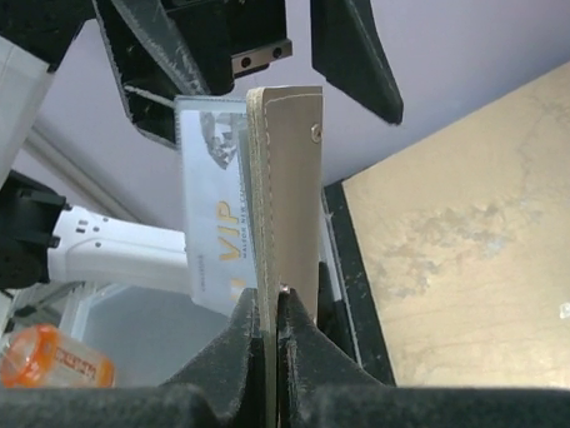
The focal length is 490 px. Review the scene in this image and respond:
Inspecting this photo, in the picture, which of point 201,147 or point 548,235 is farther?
point 548,235

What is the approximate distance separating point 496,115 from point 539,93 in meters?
0.058

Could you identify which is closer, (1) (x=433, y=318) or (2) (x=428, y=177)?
(1) (x=433, y=318)

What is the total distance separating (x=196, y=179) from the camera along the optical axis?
7.93 inches

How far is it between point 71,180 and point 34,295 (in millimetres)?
606

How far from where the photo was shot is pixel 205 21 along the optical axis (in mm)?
244

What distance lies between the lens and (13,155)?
38.2 centimetres

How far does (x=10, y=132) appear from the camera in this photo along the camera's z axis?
0.361 meters

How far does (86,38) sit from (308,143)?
592 mm

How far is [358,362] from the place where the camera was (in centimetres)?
55.4

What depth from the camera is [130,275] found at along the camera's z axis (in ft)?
1.574

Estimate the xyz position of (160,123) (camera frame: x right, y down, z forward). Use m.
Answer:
(-0.061, -0.044, 0.242)

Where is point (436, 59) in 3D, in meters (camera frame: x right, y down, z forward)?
(0.210, -0.213, 0.695)

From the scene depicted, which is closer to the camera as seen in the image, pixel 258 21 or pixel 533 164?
pixel 258 21

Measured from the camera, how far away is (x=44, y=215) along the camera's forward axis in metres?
0.461

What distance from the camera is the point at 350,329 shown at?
0.590 metres

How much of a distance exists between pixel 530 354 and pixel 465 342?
62 mm
